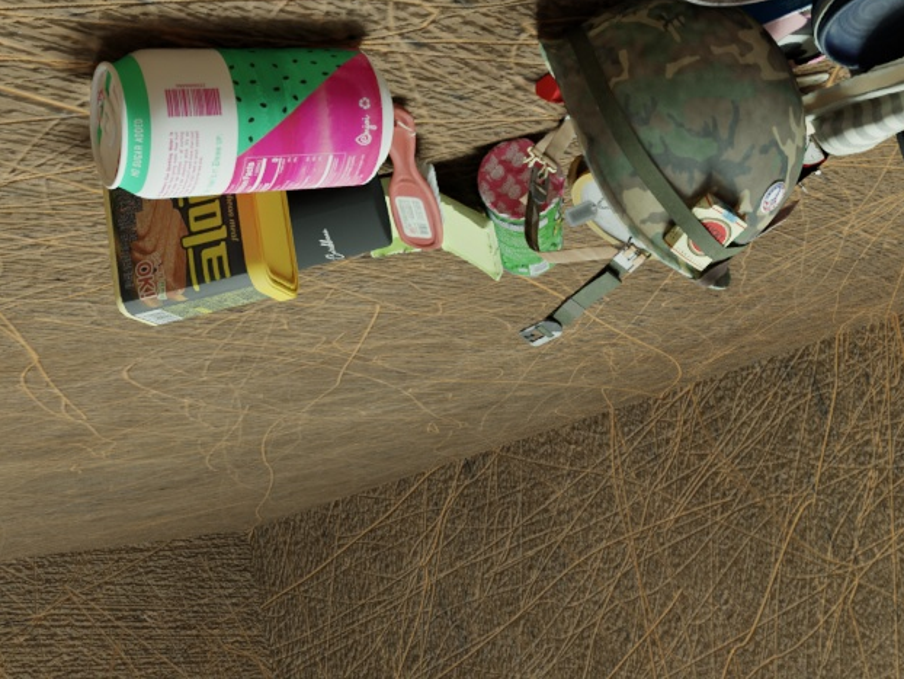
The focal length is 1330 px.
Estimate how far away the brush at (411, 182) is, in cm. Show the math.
Opposite edges: (393, 106), (423, 250)
Real span across the view ≈ 11.4 cm
Apparent span = √((423 - 393)² + (250 - 106)²) = 147 px
Depth = focal length × real span / apparent span = 1330 × 11.4 / 147 = 103.1 cm
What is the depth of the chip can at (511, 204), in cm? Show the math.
Opposite edges: (502, 141), (544, 273)
Real span across the view ≈ 12.6 cm
Apparent span = √((544 - 502)² + (273 - 141)²) = 139 px
Depth = focal length × real span / apparent span = 1330 × 12.6 / 139 = 120.6 cm
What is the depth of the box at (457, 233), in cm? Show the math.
Opposite edges: (371, 252), (501, 276)
Real span across the view ≈ 11.9 cm
Apparent span = √((501 - 371)² + (276 - 252)²) = 132 px
Depth = focal length × real span / apparent span = 1330 × 11.9 / 132 = 119.9 cm
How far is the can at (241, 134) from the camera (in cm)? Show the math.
Opposite edges: (90, 124), (391, 124)
Real span across the view ≈ 18.5 cm
Apparent span = 391 - 90 = 301 px
Depth = focal length × real span / apparent span = 1330 × 18.5 / 301 = 81.7 cm
